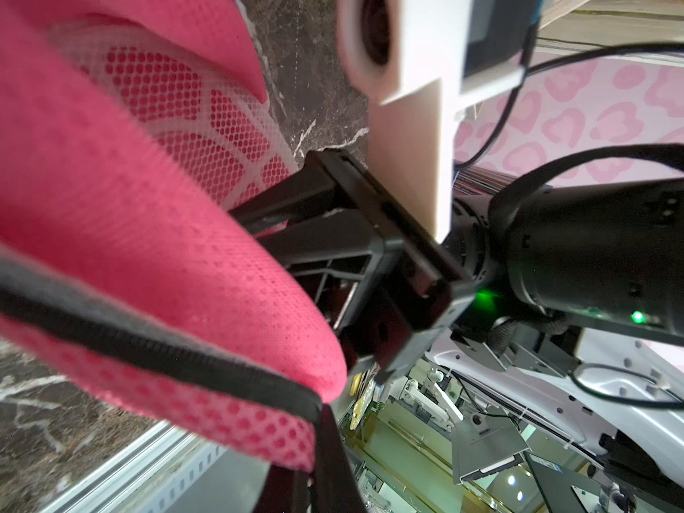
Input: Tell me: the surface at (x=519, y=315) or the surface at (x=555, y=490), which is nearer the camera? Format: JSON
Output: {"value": "surface at (x=519, y=315)"}
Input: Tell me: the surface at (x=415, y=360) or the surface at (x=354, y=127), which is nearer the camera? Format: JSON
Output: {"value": "surface at (x=415, y=360)"}
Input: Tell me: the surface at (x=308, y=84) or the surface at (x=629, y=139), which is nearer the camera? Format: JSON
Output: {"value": "surface at (x=308, y=84)"}
